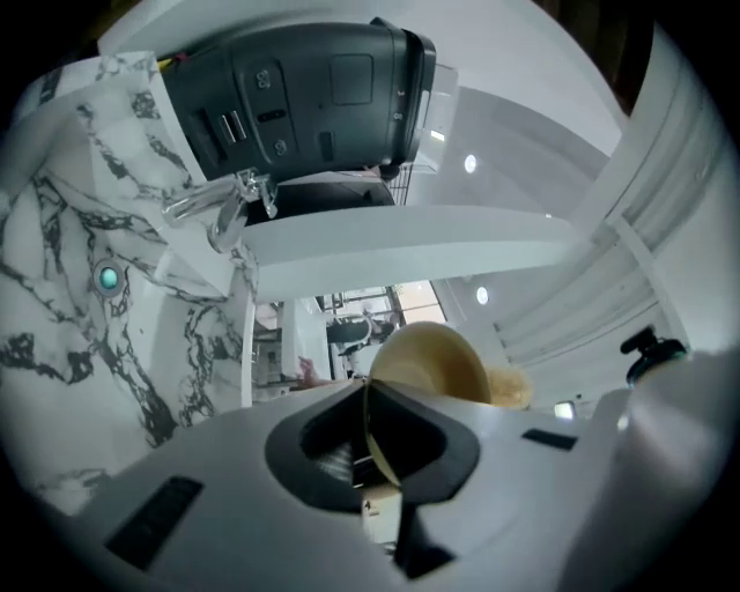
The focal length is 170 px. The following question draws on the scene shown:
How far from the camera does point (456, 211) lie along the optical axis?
0.640 meters

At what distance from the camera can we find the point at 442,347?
0.457 feet

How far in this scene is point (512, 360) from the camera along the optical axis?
170.7 centimetres

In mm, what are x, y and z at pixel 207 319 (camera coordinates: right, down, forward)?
(-327, 49, 280)

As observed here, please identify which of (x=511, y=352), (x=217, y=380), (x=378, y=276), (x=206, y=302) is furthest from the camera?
(x=511, y=352)

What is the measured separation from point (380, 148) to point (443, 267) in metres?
0.509

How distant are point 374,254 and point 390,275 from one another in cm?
12.8

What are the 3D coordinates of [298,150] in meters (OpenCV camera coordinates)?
(-0.234, -0.493, 0.468)

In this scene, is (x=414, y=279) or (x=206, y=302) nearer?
(x=206, y=302)

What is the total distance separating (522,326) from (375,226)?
2068 mm

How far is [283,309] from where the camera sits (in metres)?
0.627

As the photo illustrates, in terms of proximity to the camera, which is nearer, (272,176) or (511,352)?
(272,176)

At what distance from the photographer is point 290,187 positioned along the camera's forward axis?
0.853m

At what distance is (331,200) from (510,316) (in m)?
2.204

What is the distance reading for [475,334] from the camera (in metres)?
2.275

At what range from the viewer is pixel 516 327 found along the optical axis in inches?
64.93

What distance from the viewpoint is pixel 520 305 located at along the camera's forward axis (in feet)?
5.113
